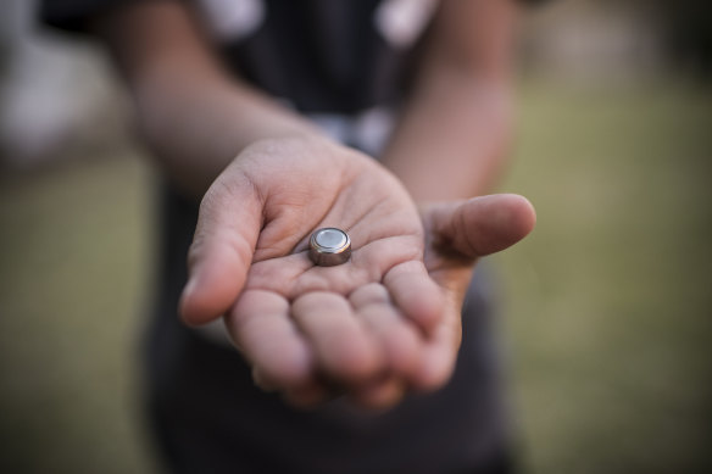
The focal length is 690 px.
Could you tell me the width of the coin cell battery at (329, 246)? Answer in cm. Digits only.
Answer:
1.2
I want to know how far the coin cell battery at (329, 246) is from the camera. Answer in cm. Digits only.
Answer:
19.2
